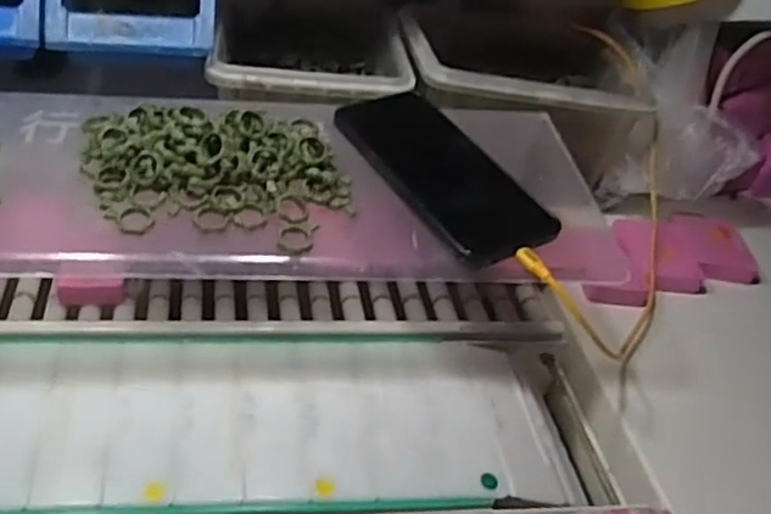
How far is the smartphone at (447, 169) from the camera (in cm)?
48.8
